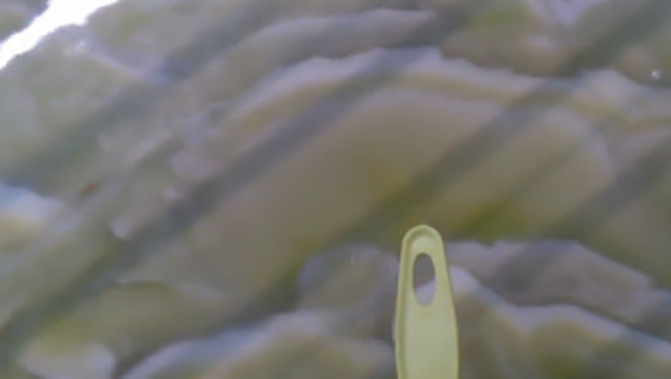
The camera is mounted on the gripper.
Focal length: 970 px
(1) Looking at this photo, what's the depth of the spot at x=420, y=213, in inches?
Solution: 12.3 inches
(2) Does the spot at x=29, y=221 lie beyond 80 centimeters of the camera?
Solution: no
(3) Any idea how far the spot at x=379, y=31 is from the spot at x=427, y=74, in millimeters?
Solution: 21 millimeters
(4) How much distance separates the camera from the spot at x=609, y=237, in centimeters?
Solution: 30.5 centimeters
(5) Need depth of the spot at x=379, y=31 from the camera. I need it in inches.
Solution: 12.7 inches
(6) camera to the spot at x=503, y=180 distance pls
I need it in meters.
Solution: 0.311 meters
